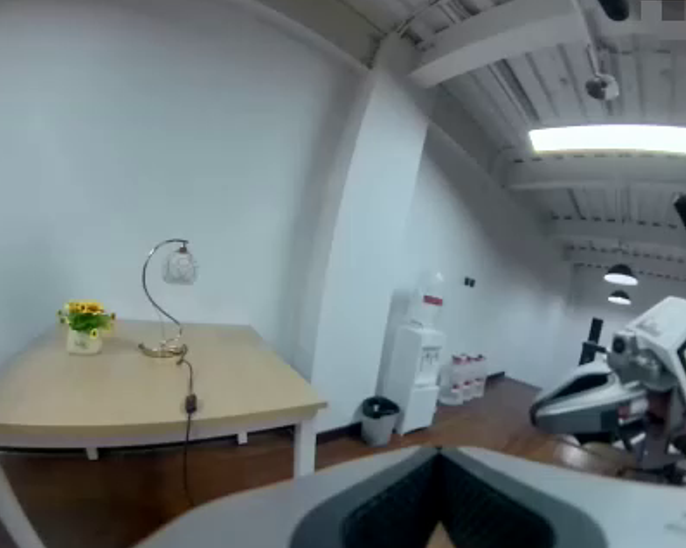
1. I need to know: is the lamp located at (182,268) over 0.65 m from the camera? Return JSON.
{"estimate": true}
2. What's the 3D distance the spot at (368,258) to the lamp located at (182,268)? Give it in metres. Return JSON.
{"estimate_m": 1.03}
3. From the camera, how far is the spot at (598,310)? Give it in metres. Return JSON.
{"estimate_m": 3.46}
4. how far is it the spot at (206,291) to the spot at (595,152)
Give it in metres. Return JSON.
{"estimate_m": 3.52}
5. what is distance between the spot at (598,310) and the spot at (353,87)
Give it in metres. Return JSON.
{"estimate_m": 5.48}
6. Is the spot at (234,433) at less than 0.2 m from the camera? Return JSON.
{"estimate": false}
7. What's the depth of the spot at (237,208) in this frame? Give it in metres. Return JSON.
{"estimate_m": 1.46}
